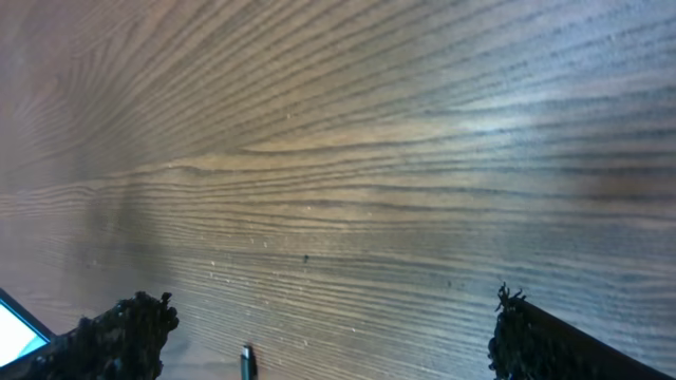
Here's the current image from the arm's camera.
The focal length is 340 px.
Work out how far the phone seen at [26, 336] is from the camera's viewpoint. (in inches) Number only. 8.9
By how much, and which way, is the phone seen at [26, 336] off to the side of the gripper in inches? left: 8.1
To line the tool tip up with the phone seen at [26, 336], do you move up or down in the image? down
